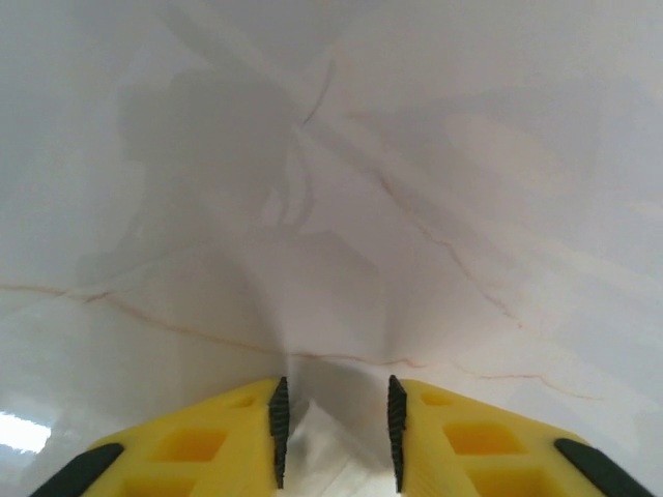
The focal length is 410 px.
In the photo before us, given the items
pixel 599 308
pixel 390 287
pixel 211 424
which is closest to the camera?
pixel 211 424

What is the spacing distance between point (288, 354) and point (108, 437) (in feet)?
0.13

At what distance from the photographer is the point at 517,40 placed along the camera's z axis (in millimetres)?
90

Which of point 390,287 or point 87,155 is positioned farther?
point 390,287

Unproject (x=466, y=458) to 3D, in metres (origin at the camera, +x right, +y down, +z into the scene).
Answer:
(0.020, 0.031, 0.059)

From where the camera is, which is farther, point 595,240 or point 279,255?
point 595,240

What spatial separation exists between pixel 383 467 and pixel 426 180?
7.7cm

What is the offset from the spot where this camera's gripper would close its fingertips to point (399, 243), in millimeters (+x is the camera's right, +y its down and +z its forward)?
(14, -36, 1)

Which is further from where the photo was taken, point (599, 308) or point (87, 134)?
point (599, 308)

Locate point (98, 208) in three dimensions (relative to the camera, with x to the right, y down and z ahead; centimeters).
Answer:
(-4.3, -0.7, 7.5)

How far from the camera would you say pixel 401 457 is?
0.261ft

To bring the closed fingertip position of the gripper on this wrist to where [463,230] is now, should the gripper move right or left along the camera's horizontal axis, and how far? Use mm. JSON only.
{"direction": "right", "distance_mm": 30}

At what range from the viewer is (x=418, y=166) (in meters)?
0.09

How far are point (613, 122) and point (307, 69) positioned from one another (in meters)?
0.08

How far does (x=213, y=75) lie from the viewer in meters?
0.07

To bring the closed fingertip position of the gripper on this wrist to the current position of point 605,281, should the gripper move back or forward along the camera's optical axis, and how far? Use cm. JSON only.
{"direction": "forward", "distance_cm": 2.2}

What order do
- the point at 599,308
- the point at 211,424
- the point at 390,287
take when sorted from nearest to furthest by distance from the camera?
the point at 211,424 → the point at 390,287 → the point at 599,308

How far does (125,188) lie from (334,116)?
0.140 feet

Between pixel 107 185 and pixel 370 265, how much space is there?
2.20 inches

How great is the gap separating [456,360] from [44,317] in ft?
0.31

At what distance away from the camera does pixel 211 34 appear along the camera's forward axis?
2.89 inches

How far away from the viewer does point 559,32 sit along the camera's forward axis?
0.09 metres

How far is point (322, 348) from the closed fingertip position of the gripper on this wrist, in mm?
12

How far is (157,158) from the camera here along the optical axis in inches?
2.99

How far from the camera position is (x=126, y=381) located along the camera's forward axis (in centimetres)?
8.5

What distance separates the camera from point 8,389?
79mm

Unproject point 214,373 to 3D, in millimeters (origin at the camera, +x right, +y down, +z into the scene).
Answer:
(-26, 28, 90)
